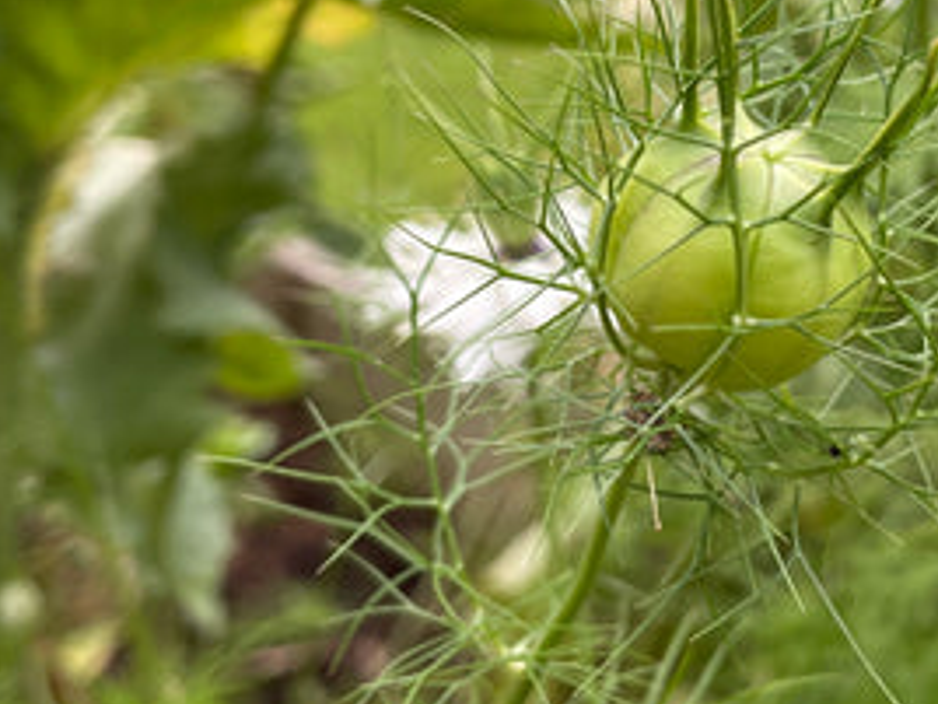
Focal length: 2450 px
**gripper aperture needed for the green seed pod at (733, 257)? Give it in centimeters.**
My estimate is 2.5 cm.

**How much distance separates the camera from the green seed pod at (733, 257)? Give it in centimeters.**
The depth is 23.5 cm.

